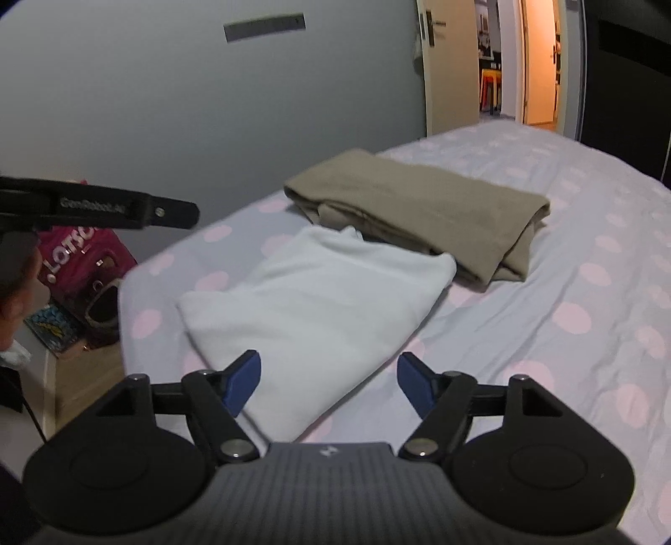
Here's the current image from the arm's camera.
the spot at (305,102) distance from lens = 1456mm
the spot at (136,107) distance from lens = 1006mm
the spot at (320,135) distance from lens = 1613mm
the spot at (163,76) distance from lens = 1002mm
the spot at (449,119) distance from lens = 1967mm
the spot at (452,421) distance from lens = 66mm
